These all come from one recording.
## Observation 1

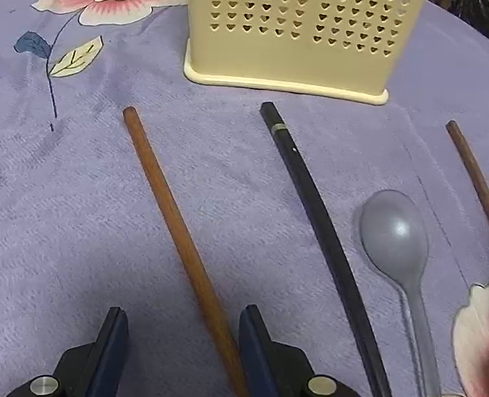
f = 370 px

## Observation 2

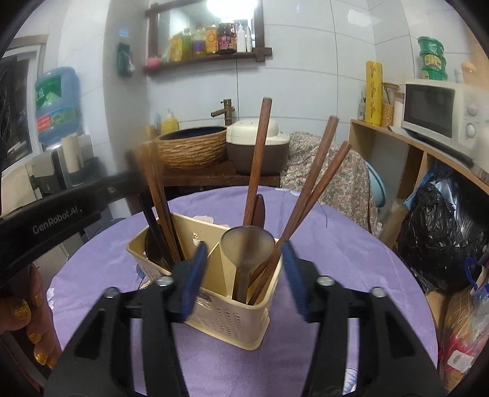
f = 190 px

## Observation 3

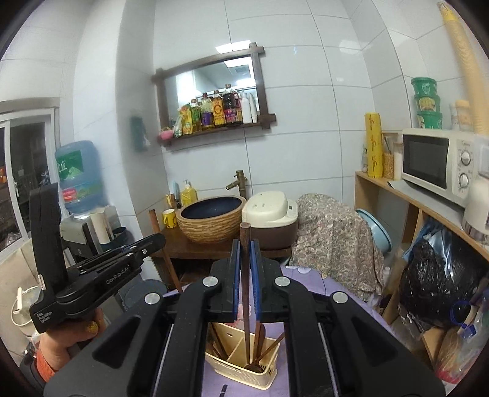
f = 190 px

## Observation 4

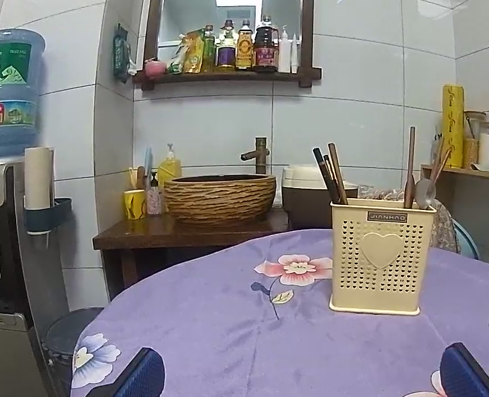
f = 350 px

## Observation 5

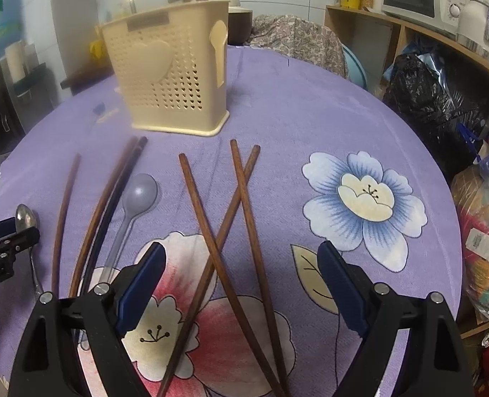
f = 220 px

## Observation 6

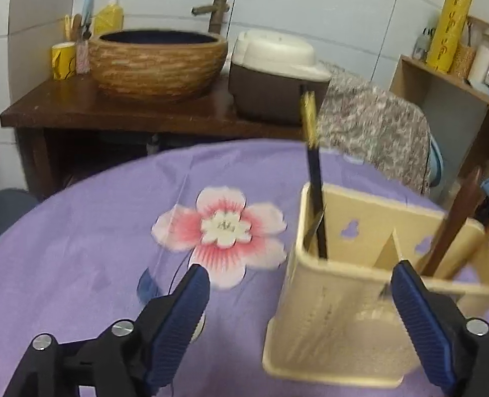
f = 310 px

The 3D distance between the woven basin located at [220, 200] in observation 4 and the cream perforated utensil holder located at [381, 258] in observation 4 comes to 648 millimeters.
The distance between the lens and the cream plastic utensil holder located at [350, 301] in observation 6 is 153 millimeters.
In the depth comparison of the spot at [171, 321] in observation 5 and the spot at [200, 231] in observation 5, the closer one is the spot at [171, 321] in observation 5.
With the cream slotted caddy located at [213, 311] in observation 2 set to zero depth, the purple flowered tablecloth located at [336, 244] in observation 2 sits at 207 millimeters.
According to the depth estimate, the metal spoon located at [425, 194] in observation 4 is 450 millimeters from the camera.
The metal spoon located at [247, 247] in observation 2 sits 127 millimeters from the camera.
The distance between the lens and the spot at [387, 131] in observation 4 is 1429 millimeters.
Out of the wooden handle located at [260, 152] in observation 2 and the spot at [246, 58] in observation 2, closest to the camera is the wooden handle located at [260, 152] in observation 2.
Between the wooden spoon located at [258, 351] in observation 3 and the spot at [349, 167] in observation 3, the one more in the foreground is the wooden spoon located at [258, 351] in observation 3.
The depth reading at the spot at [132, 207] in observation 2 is 918 millimeters.
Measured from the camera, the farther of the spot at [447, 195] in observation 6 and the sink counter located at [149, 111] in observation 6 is the spot at [447, 195] in observation 6.
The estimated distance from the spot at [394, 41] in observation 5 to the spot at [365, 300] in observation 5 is 1087 millimeters.
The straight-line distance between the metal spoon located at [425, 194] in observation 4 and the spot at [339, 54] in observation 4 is 1139 millimeters.
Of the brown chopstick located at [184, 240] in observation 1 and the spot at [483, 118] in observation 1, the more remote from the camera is the spot at [483, 118] in observation 1.
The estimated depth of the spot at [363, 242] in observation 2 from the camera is 337 millimeters.
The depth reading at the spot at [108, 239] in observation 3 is 745 millimeters.
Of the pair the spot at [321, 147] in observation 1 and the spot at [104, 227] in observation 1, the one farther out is the spot at [321, 147] in observation 1.
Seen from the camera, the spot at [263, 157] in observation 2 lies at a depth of 631 millimeters.
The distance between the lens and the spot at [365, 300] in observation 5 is 67 millimeters.
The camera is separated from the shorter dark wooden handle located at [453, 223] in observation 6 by 174 millimeters.
